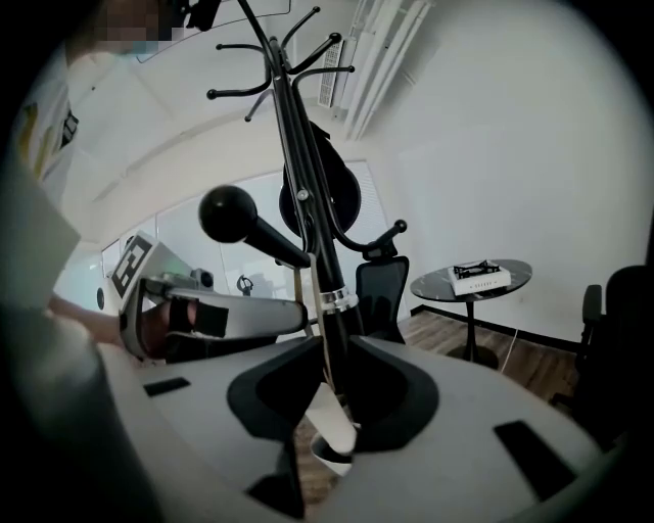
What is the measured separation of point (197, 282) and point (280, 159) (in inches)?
87.98

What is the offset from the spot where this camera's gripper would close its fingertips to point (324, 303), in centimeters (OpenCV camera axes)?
(0.0, -0.3, 5.9)

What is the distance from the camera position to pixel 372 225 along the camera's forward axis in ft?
6.420

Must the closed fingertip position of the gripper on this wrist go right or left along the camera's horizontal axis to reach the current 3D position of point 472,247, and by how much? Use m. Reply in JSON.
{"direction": "right", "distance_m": 1.287}

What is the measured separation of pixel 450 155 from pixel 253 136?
248.2 cm

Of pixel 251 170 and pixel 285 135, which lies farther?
pixel 251 170

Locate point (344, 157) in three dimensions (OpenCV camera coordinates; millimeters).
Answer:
(199, -1427, 1949)

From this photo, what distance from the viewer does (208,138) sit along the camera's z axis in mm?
1643

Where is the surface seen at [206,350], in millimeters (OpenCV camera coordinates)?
(-87, 65, 81)

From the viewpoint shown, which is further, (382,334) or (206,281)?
(382,334)

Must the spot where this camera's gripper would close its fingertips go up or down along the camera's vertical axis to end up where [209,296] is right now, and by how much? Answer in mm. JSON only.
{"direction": "up", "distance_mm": 27}

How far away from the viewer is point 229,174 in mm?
1707

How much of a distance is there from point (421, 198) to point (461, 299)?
4.711 feet

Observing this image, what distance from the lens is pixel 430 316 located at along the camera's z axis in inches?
69.12

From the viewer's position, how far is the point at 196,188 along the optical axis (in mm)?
1626

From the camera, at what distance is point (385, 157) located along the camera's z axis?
195.1 centimetres

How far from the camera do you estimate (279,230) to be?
1792 millimetres

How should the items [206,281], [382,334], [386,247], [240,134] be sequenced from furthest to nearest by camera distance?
[240,134] > [386,247] > [382,334] > [206,281]

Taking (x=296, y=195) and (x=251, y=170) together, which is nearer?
(x=296, y=195)

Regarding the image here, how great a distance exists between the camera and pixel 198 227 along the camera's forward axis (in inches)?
64.08

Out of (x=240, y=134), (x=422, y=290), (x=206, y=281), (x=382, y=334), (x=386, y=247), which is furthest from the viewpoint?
(x=240, y=134)

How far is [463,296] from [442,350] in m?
0.945

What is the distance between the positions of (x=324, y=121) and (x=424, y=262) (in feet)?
8.274

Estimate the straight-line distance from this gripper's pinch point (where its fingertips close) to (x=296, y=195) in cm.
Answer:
13.9

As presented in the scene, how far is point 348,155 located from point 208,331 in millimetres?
2442

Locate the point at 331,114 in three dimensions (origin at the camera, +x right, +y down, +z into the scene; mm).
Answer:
(12, -2307, 1940)

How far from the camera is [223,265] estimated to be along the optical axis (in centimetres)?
166.3
